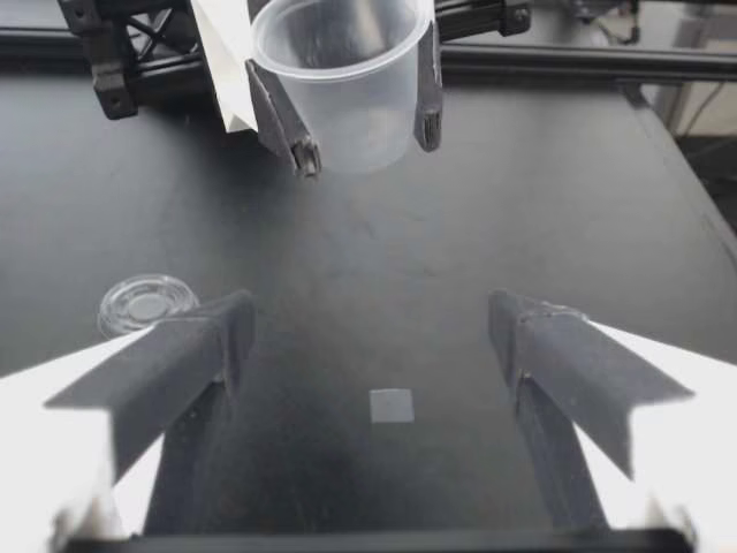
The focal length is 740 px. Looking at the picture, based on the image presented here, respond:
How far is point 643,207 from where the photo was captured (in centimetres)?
42.9

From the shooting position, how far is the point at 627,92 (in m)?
0.528

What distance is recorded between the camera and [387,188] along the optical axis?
0.430 meters

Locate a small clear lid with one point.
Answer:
(145, 304)

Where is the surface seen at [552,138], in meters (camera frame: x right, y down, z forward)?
(0.104, -0.087, 0.478)

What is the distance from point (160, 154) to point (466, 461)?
269 mm

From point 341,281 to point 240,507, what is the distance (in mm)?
129

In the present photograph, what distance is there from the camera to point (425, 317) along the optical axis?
1.167 ft

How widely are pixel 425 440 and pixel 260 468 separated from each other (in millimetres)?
68

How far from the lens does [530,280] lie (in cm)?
37.8

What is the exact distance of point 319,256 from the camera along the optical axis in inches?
15.15

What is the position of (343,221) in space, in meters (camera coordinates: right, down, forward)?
(-0.026, -0.028, 0.406)

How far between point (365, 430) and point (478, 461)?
0.048 meters

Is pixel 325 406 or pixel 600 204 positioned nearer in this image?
pixel 325 406

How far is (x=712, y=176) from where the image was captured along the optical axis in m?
0.471

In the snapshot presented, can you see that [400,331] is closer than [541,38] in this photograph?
Yes

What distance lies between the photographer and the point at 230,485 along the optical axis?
287 millimetres
